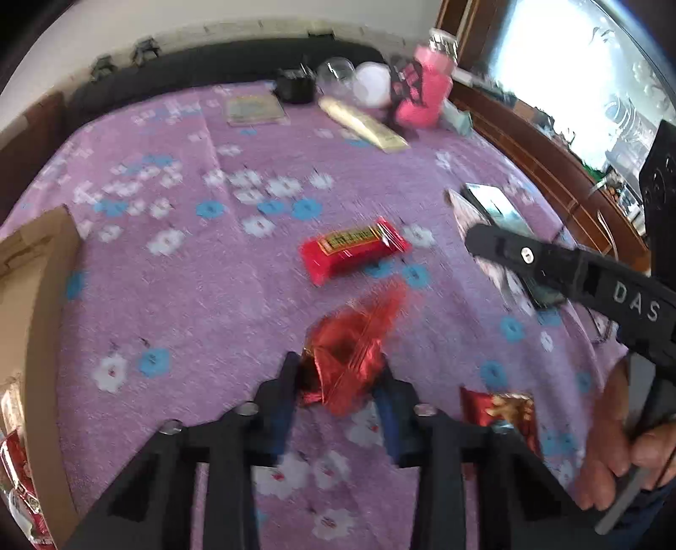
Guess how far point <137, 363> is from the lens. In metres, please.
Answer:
Approx. 0.111 m
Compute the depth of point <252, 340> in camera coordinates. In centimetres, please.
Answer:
Approx. 13.3 cm
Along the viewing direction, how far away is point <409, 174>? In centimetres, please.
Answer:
Approx. 25.2 cm
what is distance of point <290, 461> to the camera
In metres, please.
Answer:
Approx. 0.102 m
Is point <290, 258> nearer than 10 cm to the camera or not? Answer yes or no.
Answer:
No
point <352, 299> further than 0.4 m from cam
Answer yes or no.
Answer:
No
